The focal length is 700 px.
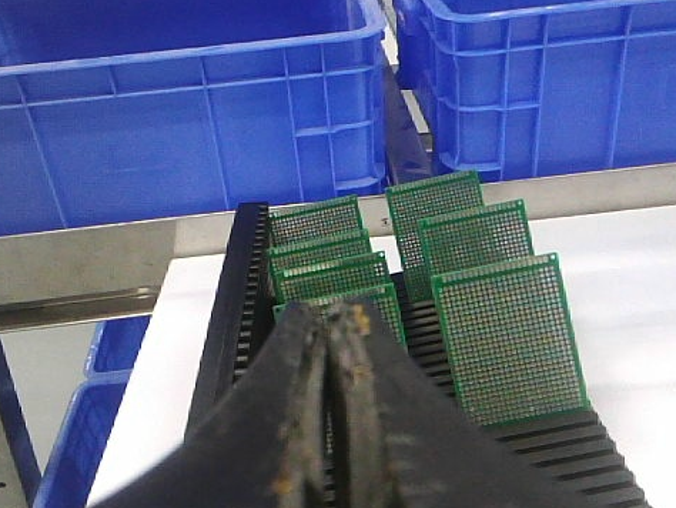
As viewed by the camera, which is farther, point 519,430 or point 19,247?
point 19,247

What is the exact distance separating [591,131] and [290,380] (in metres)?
0.547

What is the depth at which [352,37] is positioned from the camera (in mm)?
509

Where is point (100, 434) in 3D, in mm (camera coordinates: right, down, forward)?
(-342, 257, 1035)

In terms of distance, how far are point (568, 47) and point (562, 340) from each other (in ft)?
0.955

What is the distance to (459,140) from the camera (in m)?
0.583

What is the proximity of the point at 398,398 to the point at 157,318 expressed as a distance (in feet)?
1.480

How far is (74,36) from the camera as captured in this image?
79.8 cm

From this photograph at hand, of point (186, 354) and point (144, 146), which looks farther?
point (144, 146)

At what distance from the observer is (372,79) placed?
0.543 m

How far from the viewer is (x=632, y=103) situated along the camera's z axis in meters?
0.571

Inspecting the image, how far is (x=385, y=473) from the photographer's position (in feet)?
0.250

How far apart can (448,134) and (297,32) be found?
30.4 centimetres

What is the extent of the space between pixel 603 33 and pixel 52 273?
495mm

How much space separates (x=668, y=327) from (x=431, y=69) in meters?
0.283

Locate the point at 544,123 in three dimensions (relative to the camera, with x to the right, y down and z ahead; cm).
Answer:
(17.0, -10.8, 57.5)

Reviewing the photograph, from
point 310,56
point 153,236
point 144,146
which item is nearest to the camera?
point 310,56

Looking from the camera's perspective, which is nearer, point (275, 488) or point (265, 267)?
point (275, 488)

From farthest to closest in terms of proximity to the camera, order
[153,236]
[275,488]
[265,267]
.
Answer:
[153,236], [265,267], [275,488]

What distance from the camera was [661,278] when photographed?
501 mm

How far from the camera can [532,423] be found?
339 mm

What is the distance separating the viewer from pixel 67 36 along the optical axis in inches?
31.39

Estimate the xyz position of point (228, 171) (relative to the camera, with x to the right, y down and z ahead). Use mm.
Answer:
(-91, -68, 578)
